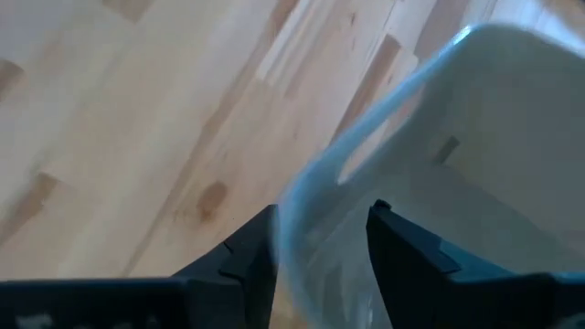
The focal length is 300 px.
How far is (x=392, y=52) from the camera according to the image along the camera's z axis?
0.972 feet

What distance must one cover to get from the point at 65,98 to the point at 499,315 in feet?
0.869

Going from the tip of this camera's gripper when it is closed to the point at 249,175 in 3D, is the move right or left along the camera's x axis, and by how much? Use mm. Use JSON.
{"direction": "left", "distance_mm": 51}

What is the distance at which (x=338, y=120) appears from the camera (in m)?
0.275

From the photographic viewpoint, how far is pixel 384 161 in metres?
0.279

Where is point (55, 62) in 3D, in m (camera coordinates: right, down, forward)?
(-0.171, -0.073, 0.208)

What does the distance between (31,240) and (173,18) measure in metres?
0.189

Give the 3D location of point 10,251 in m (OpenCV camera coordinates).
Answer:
(-0.192, 0.057, 0.197)

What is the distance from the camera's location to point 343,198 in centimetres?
26.6

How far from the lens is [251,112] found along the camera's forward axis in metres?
0.250

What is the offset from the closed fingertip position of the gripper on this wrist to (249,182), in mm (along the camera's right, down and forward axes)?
(-50, -5, 139)

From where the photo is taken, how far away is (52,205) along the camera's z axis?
20.5cm

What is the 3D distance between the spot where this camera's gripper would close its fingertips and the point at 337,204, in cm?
15.7

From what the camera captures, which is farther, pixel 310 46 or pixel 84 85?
pixel 310 46

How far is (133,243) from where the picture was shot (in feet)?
0.722

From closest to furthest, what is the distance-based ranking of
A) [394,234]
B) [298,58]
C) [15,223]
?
[394,234], [15,223], [298,58]

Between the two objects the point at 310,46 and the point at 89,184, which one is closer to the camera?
the point at 89,184

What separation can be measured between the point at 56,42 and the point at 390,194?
0.961 feet

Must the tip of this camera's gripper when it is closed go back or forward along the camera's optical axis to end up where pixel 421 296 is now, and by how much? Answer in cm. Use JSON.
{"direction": "back", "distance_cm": 4.0}

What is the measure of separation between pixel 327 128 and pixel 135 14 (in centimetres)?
17.8

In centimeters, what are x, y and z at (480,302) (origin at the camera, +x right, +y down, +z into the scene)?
(3.1, 2.4, 5.1)

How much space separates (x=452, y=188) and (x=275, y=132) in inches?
6.82

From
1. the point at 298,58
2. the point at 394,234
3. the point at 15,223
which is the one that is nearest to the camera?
the point at 394,234

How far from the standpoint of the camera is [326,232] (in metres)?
0.259

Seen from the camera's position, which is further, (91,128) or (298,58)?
(298,58)

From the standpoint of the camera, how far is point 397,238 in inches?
3.16

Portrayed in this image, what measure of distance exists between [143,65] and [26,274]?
0.545 ft
